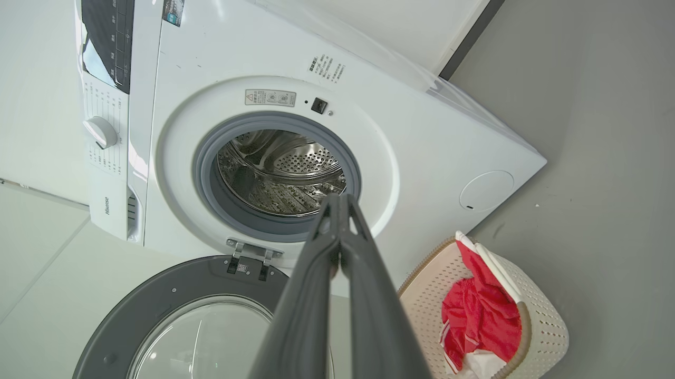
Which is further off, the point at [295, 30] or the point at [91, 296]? The point at [91, 296].
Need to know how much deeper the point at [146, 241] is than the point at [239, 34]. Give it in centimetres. I'd say 26.0 cm.
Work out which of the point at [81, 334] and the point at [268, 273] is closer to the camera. The point at [268, 273] is in front.
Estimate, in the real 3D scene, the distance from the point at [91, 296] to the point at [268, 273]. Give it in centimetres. About 71.5 cm.
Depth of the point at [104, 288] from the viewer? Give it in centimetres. 88.1 cm.
